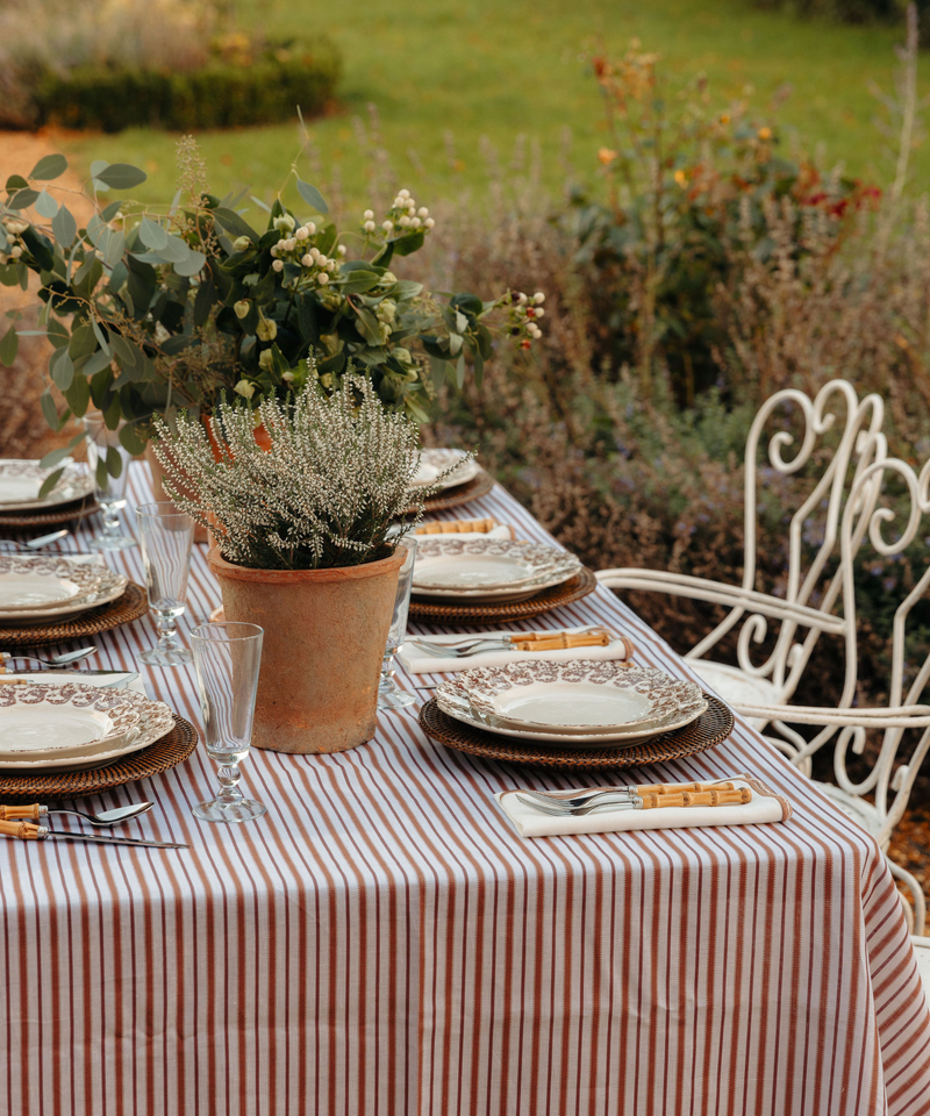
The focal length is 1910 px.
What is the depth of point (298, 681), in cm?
200.7
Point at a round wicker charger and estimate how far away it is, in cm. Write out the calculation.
Pixel: (573, 757)
Edges: (424, 731), (722, 741)
Span in pixels = √((722 - 424)² + (741 - 731)²) = 298 px
True span ≈ 30.9 cm
Distance = focal length · true span / span in pixels = 1910 · 30.9 / 298 = 198.1 cm
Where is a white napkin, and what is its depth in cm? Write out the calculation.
Pixel: (650, 818)
Edges: (510, 823), (789, 807)
Span in pixels = √((789 - 510)² + (823 - 807)²) = 279 px
True span ≈ 27.1 cm
Distance = focal length · true span / span in pixels = 1910 · 27.1 / 279 = 185.5 cm
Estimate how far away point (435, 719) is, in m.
2.053
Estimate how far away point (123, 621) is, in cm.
231.4
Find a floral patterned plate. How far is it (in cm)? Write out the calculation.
Pixel: (571, 701)
Edges: (436, 696), (706, 706)
Span in pixels = √((706 - 436)² + (706 - 696)²) = 270 px
True span ≈ 29.3 cm
Distance = focal length · true span / span in pixels = 1910 · 29.3 / 270 = 207.3 cm
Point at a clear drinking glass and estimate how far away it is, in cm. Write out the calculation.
Pixel: (228, 712)
Edges: (223, 623), (228, 821)
Span in pixels = √((228 - 223)² + (821 - 623)²) = 198 px
True span ≈ 18.9 cm
Distance = focal length · true span / span in pixels = 1910 · 18.9 / 198 = 182.3 cm
